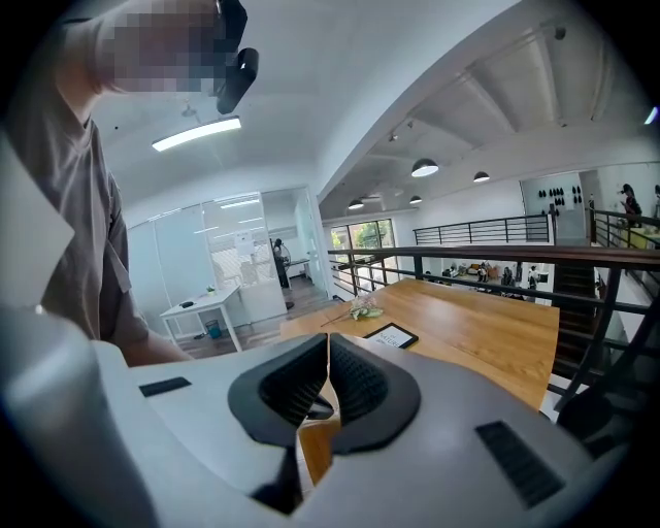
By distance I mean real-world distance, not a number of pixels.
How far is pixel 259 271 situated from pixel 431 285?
254.2 centimetres

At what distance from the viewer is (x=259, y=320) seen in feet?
8.492

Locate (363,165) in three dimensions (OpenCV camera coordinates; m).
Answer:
(0.977, -2.840, 4.217)

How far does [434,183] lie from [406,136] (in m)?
3.347

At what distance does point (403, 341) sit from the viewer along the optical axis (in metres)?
0.500

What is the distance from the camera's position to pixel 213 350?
1756mm

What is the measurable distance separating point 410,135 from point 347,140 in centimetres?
290.0

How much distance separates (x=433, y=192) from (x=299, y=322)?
732.7 cm

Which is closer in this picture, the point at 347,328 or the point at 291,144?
the point at 347,328

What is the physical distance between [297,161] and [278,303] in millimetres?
2726

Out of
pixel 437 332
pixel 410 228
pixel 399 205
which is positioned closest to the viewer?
pixel 437 332

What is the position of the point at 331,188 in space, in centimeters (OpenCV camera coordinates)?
(1.0, -123.3, 253.5)

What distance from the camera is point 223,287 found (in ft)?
7.787

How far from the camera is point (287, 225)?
3.854 metres

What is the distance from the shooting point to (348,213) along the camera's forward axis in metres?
5.226

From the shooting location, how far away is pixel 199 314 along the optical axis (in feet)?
7.098

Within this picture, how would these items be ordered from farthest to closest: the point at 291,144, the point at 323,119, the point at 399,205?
the point at 399,205 > the point at 291,144 > the point at 323,119

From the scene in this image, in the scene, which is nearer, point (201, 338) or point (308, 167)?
point (201, 338)

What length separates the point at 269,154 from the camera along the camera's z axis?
2.509 metres

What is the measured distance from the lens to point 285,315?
2691 mm

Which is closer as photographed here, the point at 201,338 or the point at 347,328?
the point at 347,328

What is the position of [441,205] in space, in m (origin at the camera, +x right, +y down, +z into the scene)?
(4.767, -2.336, 5.685)

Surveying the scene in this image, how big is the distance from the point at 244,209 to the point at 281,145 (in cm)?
145.3
